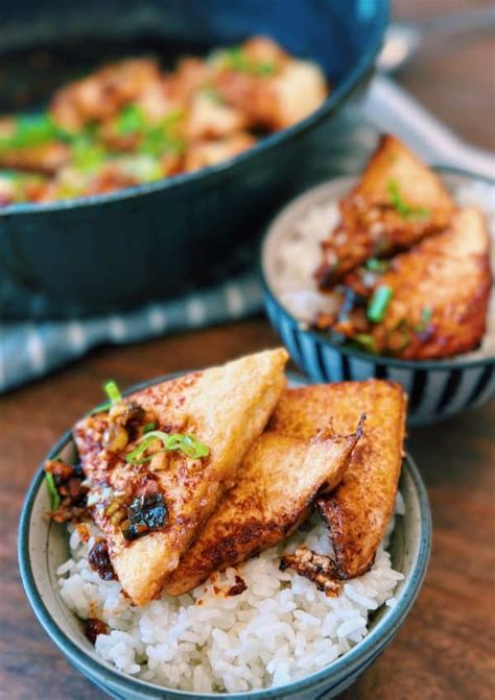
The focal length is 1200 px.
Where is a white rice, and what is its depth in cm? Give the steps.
Pixel: (236, 622)
Opposite edges: (79, 616), (393, 606)
Apparent size = sqrt((393 - 79)**2 + (616 - 606)**2) = 314 px
Actual size ~ 8.2 cm
Distance = focal length * actual size / apparent size = 1200 * 8.2 / 314 = 31.3 cm
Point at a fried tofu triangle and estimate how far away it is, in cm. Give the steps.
Pixel: (173, 473)
Opposite edges: (111, 558), (276, 350)
Apparent size = sqrt((276 - 111)**2 + (558 - 350)**2) = 265 px
Actual size ~ 7.2 cm
Distance = focal length * actual size / apparent size = 1200 * 7.2 / 265 = 32.6 cm
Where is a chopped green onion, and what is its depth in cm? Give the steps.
Pixel: (167, 445)
Opposite edges: (128, 453), (205, 444)
Apparent size = sqrt((205 - 128)**2 + (453 - 444)**2) = 78 px
Actual size ~ 2.1 cm
Distance = focal length * actual size / apparent size = 1200 * 2.1 / 78 = 32.3 cm
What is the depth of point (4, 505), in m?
0.411
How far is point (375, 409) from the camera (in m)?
0.343
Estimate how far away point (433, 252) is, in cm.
41.8
